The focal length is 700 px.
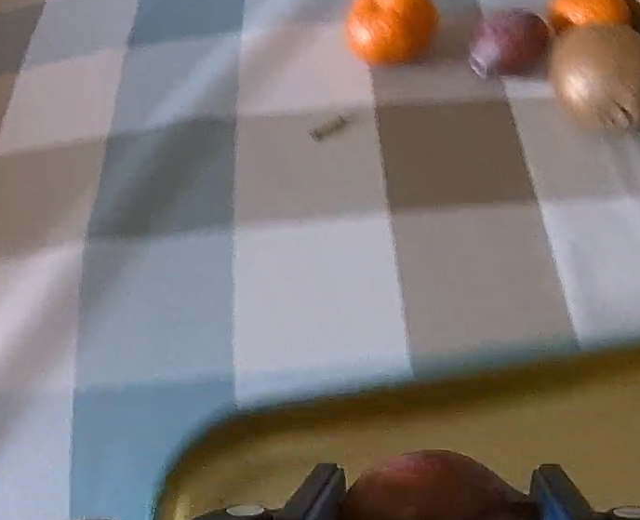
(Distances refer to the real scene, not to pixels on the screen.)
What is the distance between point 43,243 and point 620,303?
24.5cm

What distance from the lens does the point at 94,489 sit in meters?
0.23

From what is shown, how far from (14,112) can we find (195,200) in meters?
0.13

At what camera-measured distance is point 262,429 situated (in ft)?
0.71

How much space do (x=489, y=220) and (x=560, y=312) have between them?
0.05 m

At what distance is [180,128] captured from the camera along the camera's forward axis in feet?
1.05

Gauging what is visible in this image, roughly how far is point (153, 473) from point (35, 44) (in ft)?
0.87

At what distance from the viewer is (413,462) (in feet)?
0.44

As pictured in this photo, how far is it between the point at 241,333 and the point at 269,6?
199mm

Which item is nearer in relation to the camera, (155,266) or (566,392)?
(566,392)

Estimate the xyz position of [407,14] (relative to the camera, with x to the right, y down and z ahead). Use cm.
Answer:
(3.8, -11.5, 30.8)

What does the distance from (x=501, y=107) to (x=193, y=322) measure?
0.17 metres

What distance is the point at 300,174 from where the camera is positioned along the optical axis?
0.30 meters

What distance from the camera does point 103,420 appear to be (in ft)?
0.81

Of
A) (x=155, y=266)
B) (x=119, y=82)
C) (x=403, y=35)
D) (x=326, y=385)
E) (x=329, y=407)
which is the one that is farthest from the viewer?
(x=119, y=82)

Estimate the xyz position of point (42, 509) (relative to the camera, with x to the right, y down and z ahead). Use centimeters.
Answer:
(-10.4, 8.7, 22.8)

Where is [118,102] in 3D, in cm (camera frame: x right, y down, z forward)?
(-10.2, -7.9, 33.4)

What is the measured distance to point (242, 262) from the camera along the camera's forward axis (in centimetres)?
27.7

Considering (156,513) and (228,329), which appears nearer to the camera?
(156,513)

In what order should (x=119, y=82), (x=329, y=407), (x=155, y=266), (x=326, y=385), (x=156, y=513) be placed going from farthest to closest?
(x=119, y=82)
(x=155, y=266)
(x=326, y=385)
(x=329, y=407)
(x=156, y=513)

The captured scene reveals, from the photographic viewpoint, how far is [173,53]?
0.35 m

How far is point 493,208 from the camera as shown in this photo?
28.4 cm

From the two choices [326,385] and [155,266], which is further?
[155,266]
